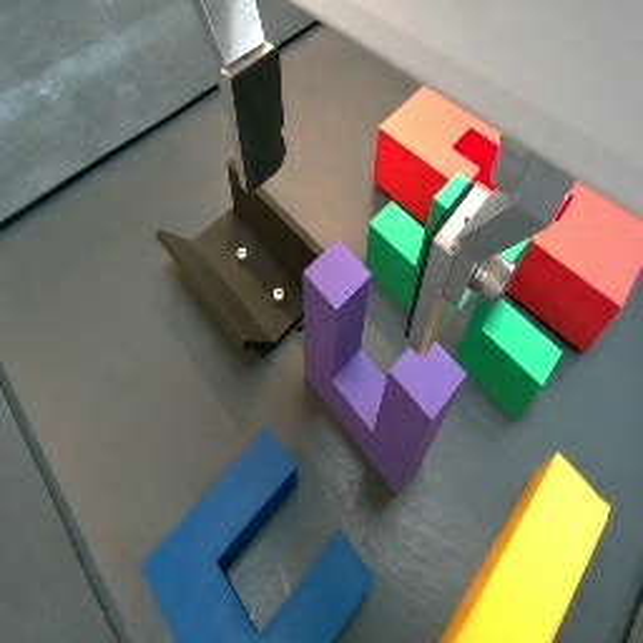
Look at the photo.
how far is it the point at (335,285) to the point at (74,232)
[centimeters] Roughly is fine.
Approx. 30 cm

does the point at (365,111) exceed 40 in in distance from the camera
No

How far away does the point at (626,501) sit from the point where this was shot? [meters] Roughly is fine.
Approx. 0.28 m

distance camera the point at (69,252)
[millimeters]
Approx. 375 mm

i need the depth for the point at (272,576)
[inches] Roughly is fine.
Approx. 10 in

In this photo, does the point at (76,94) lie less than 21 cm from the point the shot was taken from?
No

